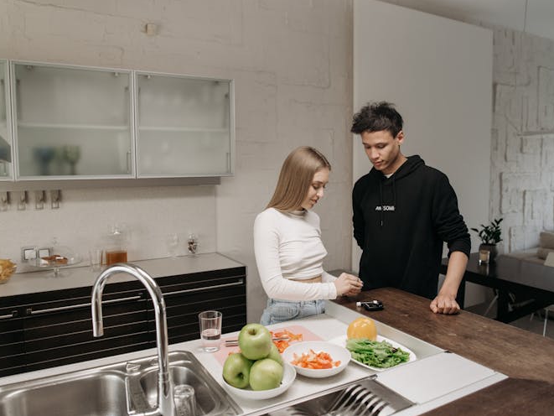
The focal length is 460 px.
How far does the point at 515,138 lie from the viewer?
538 centimetres

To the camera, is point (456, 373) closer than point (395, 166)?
Yes

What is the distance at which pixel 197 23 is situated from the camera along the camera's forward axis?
3279 mm

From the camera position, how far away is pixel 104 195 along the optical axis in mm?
3059

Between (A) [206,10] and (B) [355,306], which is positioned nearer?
(B) [355,306]

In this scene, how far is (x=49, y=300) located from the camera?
2431 mm

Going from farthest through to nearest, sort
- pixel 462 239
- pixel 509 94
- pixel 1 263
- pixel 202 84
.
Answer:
pixel 509 94
pixel 202 84
pixel 1 263
pixel 462 239

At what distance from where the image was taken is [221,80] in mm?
3051

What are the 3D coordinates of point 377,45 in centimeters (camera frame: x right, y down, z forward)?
(85, -138, 389)

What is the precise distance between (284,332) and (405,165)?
114cm

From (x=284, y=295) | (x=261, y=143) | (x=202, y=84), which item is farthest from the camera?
(x=261, y=143)

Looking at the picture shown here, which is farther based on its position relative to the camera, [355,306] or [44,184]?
[44,184]

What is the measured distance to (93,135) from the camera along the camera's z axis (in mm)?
2722

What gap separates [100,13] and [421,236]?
242 cm

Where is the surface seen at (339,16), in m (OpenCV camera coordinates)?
(0.53, -1.63, 3.90)

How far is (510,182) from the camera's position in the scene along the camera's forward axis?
5415 millimetres

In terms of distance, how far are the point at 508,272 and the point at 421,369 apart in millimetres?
2613

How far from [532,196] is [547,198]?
0.35 m

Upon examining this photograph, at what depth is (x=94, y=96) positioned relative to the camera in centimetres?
271

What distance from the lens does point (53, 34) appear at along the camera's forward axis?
9.32ft

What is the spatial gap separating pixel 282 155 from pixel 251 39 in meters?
0.92

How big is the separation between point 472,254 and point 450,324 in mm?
2866

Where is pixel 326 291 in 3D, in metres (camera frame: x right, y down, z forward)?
(0.19, 0.33, 1.80)
